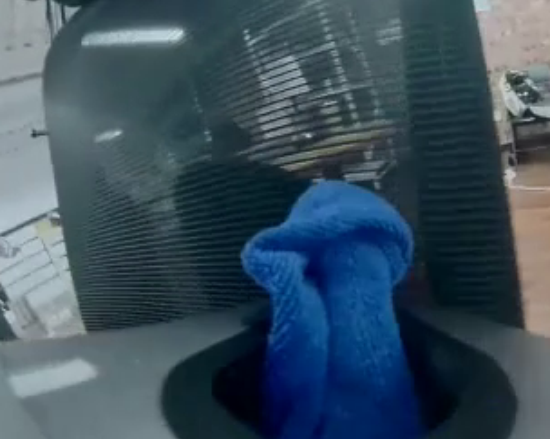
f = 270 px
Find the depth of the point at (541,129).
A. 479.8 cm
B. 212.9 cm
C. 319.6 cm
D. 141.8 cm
D
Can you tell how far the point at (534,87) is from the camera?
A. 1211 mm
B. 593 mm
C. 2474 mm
A
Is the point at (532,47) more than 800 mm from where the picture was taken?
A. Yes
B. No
A
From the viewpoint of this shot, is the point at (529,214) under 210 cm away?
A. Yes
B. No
A
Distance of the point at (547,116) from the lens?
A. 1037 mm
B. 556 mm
A
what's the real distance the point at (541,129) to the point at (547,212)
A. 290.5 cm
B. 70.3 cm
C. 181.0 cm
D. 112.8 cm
D
